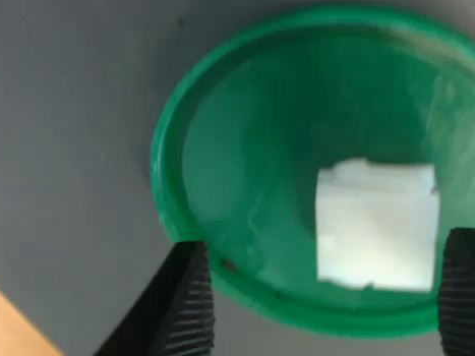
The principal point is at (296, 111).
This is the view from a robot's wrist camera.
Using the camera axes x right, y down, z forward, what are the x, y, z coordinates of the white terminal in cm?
(1.9, 2.6, 14.3)
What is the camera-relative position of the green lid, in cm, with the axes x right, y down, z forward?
(-1.7, 1.2, 14.4)
